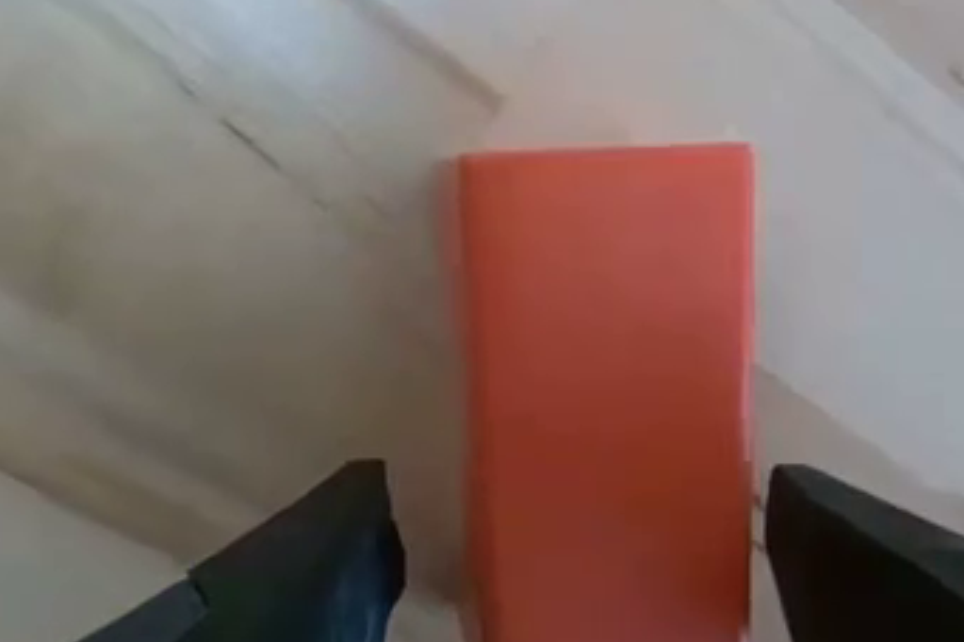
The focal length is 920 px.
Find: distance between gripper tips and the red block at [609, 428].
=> 0.6 in
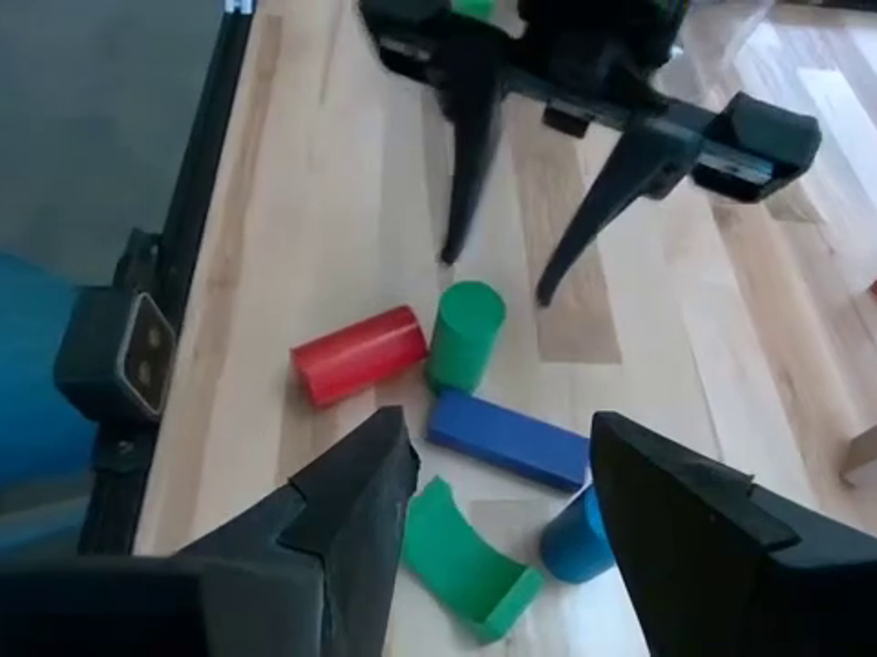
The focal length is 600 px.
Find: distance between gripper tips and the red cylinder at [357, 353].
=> 6.8 in
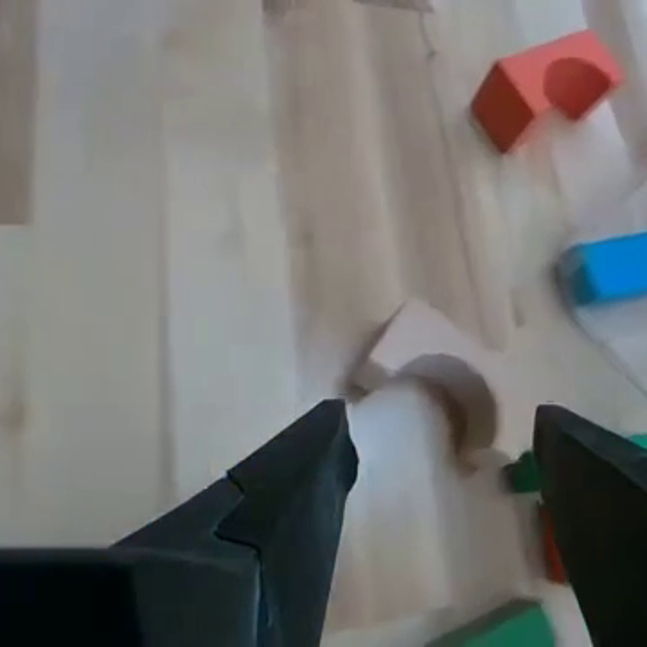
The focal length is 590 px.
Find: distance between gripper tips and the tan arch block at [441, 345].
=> 3.5 in
